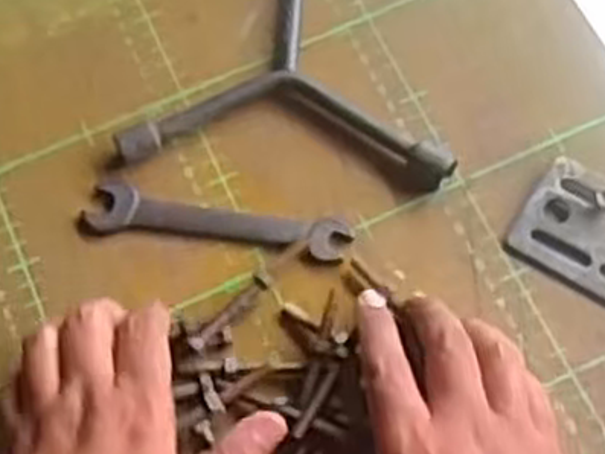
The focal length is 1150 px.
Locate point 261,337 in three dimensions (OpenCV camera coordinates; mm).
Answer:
(-18, 49, 510)

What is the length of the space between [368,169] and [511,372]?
122mm

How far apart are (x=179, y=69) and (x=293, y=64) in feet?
0.190

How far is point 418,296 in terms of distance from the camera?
1.642ft

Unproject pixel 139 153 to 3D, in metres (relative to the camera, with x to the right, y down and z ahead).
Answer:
(-0.077, -0.035, 0.538)

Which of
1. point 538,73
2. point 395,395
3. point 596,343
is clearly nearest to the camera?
point 395,395

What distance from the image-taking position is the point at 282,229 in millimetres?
522

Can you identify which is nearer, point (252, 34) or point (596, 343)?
point (596, 343)

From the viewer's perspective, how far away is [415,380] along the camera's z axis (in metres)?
0.459

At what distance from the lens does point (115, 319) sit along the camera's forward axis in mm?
477

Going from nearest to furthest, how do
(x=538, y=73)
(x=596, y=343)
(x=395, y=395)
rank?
(x=395, y=395) < (x=596, y=343) < (x=538, y=73)

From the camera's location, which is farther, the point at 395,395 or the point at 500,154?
the point at 500,154

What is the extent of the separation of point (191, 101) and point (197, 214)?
62 mm

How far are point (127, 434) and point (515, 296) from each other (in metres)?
0.182

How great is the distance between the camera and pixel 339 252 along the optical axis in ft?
1.707

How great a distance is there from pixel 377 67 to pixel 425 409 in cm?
18.7

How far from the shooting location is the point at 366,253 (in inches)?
20.50

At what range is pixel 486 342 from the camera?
467mm

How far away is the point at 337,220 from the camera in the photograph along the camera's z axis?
528 mm

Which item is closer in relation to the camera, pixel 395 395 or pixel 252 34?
pixel 395 395

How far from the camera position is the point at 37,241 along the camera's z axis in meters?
0.531

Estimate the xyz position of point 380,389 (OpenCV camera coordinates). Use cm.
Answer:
(3.0, 6.4, 45.2)

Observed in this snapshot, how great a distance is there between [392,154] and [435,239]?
0.044 metres
